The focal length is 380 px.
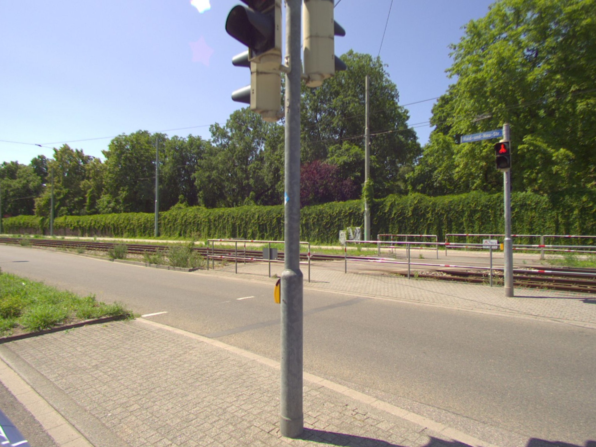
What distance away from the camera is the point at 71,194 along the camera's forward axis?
62.5 meters

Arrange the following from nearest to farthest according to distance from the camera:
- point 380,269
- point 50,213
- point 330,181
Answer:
point 380,269, point 330,181, point 50,213

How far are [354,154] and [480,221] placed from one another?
34.9 feet

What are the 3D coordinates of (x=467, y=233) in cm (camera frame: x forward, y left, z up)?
(1709, -754, -44)

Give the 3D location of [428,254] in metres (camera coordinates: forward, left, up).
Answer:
(18.44, -6.26, -1.47)

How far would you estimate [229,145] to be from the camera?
157ft

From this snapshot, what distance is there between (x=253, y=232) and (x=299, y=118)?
28358mm

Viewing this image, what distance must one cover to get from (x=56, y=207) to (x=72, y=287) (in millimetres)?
61481

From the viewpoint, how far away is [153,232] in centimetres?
3988

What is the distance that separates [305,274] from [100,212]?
185ft

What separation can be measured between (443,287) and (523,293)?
1.57 metres

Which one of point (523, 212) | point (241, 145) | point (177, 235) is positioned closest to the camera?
point (523, 212)

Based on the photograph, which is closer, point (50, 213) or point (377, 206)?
point (377, 206)

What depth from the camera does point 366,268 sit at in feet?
41.6

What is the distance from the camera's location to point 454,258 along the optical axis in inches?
649

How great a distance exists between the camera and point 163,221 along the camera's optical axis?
39071 mm

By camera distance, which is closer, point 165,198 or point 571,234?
point 571,234

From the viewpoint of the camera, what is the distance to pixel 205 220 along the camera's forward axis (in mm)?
34363

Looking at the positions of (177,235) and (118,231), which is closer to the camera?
(177,235)

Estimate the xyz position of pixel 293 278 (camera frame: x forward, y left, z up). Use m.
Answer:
(10.69, 0.13, -1.51)

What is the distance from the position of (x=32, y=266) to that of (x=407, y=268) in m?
14.5

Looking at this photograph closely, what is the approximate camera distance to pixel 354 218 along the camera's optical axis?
976 inches

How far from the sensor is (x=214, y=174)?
135 ft
